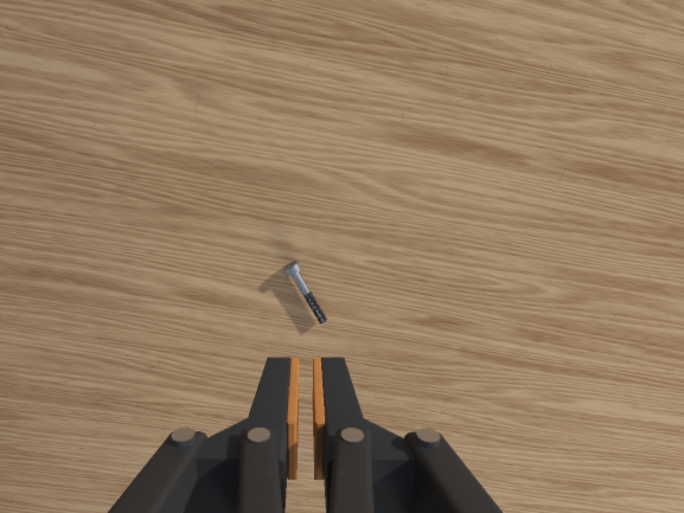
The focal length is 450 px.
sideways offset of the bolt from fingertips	1 mm left.
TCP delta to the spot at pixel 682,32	178 mm right; 116 mm up; 124 mm forward.
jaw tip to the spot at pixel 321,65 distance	154 mm.
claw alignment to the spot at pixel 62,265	127 mm left; 4 mm up.
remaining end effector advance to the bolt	108 mm.
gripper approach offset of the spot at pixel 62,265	110 mm.
